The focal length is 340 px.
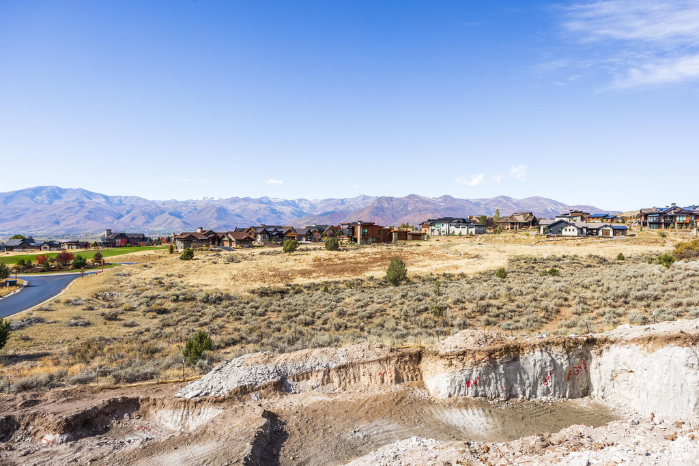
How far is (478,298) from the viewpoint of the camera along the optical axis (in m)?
34.3

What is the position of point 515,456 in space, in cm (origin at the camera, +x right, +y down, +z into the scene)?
(496, 666, 1023)

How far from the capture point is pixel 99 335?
2948 centimetres

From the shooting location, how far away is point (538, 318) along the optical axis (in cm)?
2698

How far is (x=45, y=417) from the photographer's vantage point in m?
14.6

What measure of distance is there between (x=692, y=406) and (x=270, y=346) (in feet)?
71.3

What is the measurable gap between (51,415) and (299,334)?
1552cm

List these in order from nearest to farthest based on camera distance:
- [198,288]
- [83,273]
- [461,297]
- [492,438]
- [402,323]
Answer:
[492,438]
[402,323]
[461,297]
[198,288]
[83,273]

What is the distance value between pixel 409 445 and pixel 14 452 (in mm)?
15192

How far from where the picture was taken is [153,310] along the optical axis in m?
37.8

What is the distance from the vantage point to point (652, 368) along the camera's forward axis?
14414 mm

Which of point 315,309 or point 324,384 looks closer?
point 324,384

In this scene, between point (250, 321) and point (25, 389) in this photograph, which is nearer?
point (25, 389)

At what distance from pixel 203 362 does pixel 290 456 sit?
33.8 feet

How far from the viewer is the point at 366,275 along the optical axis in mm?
55000

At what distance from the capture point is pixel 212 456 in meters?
12.2

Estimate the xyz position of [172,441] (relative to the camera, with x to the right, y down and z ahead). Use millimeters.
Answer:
(-7058, 8296, 13664)

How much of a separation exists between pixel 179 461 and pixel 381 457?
720 centimetres

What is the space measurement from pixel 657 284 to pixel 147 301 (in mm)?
53347

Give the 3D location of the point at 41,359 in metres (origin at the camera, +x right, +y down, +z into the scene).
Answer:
(-21.12, 8.65, 23.50)

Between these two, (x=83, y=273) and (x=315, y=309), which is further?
(x=83, y=273)

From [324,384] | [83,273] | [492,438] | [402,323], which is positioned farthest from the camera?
[83,273]

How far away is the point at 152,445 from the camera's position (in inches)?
526
